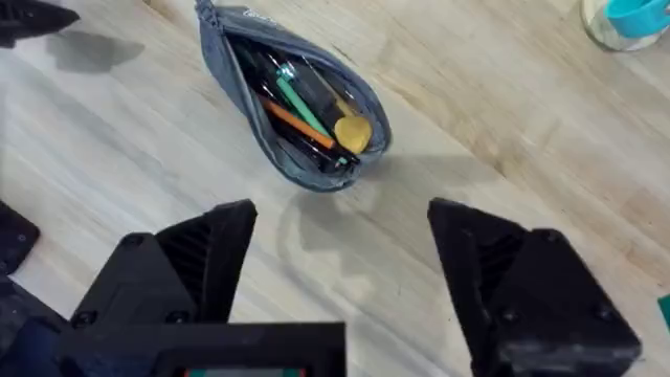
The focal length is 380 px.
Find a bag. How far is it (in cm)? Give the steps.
Position in the image: (228, 22)
Edge pixels: (248, 118), (318, 48)
Size in the image = sqrt((318 - 248)^2 + (118 - 48)^2) = 99 px
True size ≈ 9.0 cm
Depth = focal length * true size / size in the image = 380 * 9.0 / 99 = 34.5 cm
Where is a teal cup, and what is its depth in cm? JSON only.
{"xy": [639, 17], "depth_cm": 34.9}
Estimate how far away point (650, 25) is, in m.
0.352
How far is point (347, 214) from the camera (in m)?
0.447
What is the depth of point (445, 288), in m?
0.451
